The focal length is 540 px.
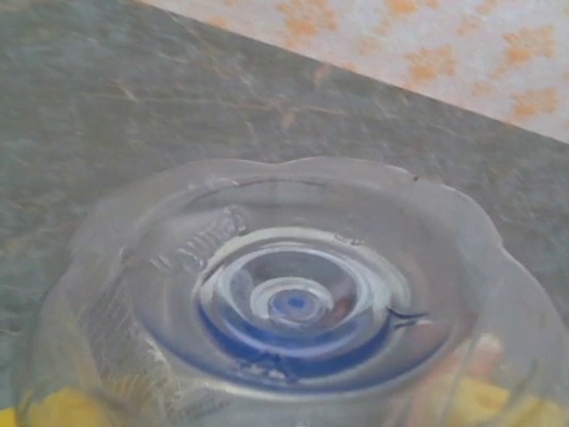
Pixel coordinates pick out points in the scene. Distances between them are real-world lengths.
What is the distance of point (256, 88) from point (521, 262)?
1.005 feet

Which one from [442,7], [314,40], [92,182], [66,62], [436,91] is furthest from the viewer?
[436,91]

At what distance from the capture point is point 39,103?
1.243ft

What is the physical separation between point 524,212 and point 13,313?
485 mm

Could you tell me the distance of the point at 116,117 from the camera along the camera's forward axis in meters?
0.40

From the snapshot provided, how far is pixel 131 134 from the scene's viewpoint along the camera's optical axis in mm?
401

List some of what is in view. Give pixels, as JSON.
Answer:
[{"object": "purple-label bottle", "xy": [292, 324]}]

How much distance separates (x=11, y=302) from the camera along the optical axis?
0.32 metres

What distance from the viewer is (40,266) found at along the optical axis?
0.33 metres

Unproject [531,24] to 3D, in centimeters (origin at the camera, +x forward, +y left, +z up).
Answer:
(50.2, -23.1, 17.7)

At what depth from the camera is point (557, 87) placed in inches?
22.74

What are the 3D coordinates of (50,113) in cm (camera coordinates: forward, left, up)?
(37.9, 16.6, 7.1)

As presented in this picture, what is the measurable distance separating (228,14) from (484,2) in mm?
230

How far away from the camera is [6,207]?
0.34 metres

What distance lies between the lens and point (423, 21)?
0.50m

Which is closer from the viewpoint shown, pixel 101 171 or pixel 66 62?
pixel 101 171

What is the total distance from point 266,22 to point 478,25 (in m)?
0.20

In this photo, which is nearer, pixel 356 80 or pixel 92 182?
pixel 92 182
